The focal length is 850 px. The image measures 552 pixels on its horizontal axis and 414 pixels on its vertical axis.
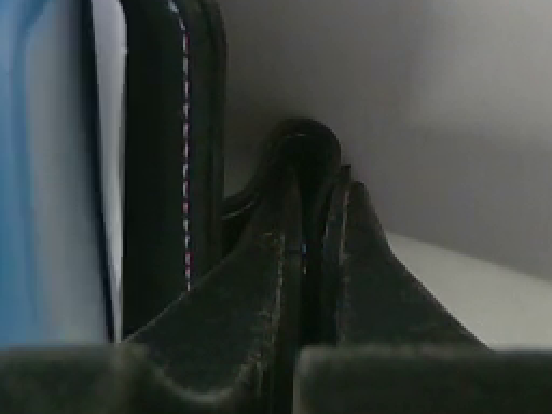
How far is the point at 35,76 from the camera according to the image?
0.126m

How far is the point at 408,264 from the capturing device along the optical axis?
0.502ft

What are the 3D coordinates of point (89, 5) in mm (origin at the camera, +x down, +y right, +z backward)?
(-31, -29, -131)

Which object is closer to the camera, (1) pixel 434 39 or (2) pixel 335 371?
(2) pixel 335 371

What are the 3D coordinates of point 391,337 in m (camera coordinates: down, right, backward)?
(0.012, 0.011, -0.083)

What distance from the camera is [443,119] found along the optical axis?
0.130 meters

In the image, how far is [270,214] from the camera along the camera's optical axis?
125 mm

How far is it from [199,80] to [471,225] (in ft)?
0.175

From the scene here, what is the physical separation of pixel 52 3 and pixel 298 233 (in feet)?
0.163

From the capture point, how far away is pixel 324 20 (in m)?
0.129

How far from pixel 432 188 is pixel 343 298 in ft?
0.170

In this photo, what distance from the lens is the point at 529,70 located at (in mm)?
118

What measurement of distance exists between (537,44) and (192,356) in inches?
2.64

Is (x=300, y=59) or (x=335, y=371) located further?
(x=300, y=59)

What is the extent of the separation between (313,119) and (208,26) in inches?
1.32

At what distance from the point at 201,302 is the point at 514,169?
5.9cm

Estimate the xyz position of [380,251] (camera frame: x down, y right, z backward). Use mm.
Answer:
(5, 13, -109)

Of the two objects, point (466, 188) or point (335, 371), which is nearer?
point (335, 371)

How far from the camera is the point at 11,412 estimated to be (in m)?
0.035

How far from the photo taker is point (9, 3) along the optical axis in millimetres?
119

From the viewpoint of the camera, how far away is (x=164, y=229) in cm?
13.2
